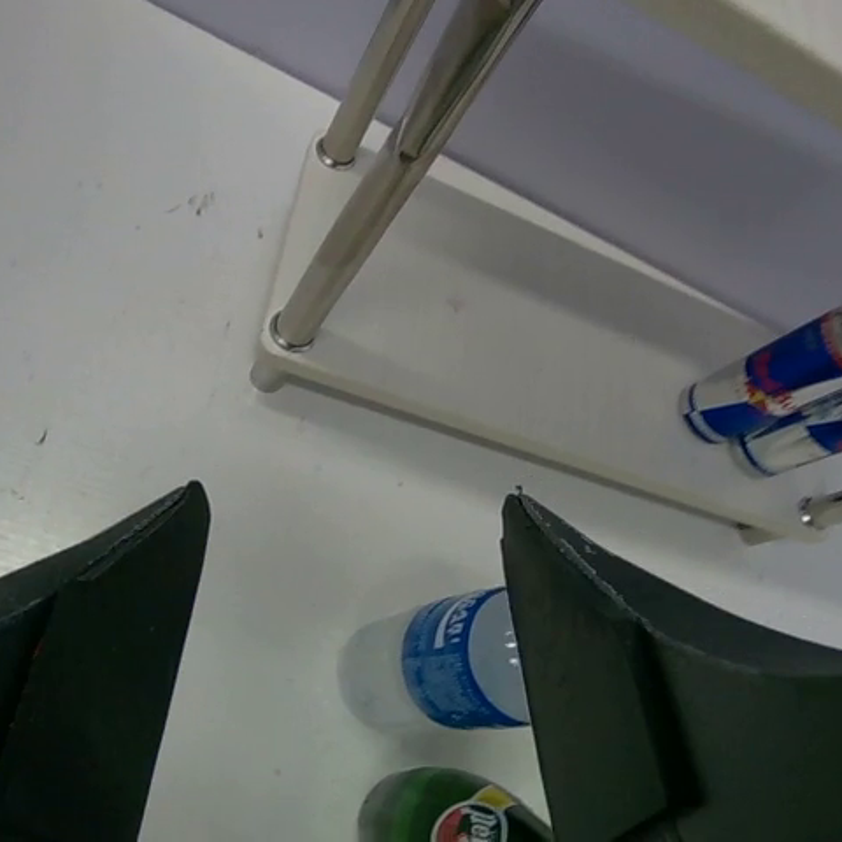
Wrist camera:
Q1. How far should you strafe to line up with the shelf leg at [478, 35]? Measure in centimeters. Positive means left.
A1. -3.8

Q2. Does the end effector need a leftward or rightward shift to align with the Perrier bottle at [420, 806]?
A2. right

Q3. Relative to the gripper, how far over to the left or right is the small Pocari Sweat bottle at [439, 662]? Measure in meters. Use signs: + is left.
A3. -0.033

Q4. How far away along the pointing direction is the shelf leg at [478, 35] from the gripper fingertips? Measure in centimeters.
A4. 17.5

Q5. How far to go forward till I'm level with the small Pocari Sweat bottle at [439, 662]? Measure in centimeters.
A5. 3.7

